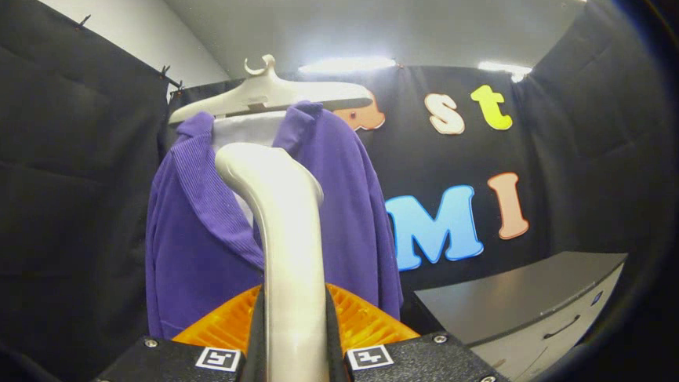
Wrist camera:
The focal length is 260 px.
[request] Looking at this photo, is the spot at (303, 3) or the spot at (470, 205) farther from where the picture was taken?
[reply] The spot at (303, 3)
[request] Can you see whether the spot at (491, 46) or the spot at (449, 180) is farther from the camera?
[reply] The spot at (491, 46)
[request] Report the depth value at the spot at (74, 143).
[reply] 47.4 centimeters
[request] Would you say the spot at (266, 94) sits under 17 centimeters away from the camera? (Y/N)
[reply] N
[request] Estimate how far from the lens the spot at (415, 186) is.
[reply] 92.5 centimeters
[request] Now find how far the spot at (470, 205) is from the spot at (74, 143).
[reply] 142.0 centimeters
